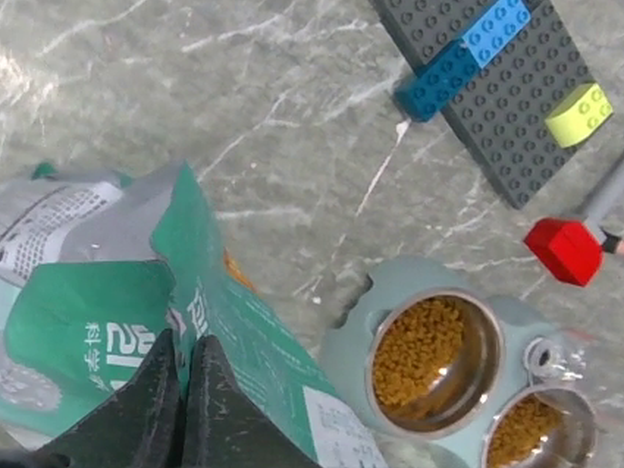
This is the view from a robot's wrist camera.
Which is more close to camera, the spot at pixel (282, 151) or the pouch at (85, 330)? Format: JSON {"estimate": "pouch at (85, 330)"}
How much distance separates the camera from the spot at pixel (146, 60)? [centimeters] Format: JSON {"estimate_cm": 45.6}
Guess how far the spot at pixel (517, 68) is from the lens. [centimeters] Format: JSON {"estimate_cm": 56.9}
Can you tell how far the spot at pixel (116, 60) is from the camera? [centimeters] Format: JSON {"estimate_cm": 44.8}
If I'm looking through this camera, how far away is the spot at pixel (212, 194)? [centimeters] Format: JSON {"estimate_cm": 49.1}
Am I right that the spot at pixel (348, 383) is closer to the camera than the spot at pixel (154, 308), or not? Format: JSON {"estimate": false}
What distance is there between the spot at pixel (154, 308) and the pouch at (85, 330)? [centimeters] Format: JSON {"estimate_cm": 2.4}
